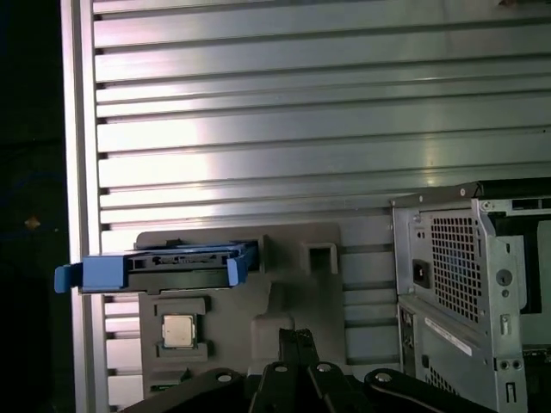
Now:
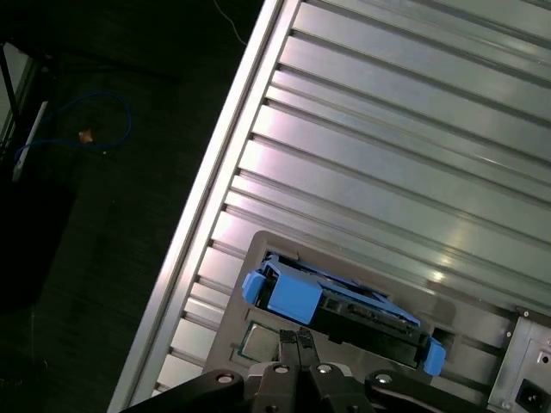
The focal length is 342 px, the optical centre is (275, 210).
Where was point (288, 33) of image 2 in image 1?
[95, 53]
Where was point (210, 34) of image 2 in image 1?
hidden
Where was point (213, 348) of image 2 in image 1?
[142, 353]
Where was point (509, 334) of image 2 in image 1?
[391, 227]
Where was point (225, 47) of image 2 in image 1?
hidden
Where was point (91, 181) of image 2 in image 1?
[55, 261]
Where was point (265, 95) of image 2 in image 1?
[97, 115]
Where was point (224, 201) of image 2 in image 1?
[101, 222]
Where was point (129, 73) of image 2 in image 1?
[47, 148]
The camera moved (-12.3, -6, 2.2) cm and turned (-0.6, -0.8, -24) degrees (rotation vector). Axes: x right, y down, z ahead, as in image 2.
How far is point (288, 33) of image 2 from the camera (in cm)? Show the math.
In image 1: (95, 53)
Lens distortion: small
Without the rotation = (95, 53) rotated by (0.6, 0.8, 24) degrees = (180, -9)
Parallax in x = 180 - 288 = -108 px
Pixels from centre = 180 - 275 = -95 px
Depth = (focal length * move right - pixels from centre * move ahead) / parallax = (342 * (-12.3) - (-95) * 2.2) / (-108) = (-4206.6 - (-209)) / (-108) = -3997.6 / (-108) = 37.0 cm
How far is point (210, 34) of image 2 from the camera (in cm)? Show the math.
In image 1: hidden, so can't triangulate
Depth ~ 119.9 cm
